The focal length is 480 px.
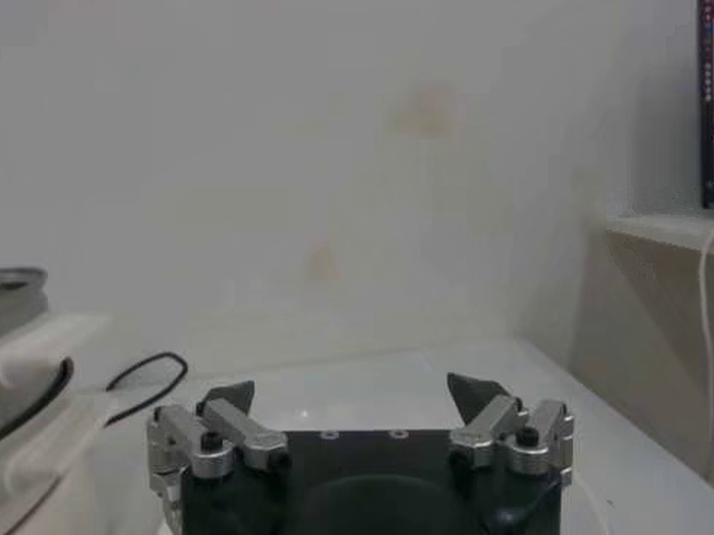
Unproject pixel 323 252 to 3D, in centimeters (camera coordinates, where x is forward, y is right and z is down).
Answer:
(65.6, -4.7, -2.1)

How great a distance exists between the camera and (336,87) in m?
0.621

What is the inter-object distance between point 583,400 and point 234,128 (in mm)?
522

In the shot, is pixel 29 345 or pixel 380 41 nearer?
pixel 29 345

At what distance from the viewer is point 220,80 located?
600 mm

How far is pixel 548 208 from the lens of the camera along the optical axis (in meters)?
0.685

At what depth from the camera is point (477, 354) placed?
0.666 m

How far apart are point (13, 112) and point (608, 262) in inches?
32.54

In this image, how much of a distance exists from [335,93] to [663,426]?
2.346 feet

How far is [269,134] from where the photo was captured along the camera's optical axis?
61.9 centimetres

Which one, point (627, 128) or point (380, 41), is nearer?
point (380, 41)

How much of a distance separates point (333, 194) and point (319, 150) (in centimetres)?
6.0

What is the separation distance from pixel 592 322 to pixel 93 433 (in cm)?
67.4

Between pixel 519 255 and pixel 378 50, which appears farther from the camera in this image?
pixel 519 255

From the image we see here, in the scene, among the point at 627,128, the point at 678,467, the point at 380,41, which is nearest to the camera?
the point at 678,467

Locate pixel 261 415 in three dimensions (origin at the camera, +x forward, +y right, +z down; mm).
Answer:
(550, -112, 172)

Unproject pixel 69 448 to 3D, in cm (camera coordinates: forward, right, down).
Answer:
(26.7, -16.9, 10.6)

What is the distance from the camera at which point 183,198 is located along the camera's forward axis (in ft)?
2.033

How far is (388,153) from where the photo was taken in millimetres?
644

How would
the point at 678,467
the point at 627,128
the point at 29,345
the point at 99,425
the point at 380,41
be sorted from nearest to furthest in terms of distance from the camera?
1. the point at 29,345
2. the point at 99,425
3. the point at 678,467
4. the point at 380,41
5. the point at 627,128

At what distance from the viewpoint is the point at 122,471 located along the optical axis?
1.519ft

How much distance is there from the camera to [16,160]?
0.585 meters

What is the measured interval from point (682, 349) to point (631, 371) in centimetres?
8.5
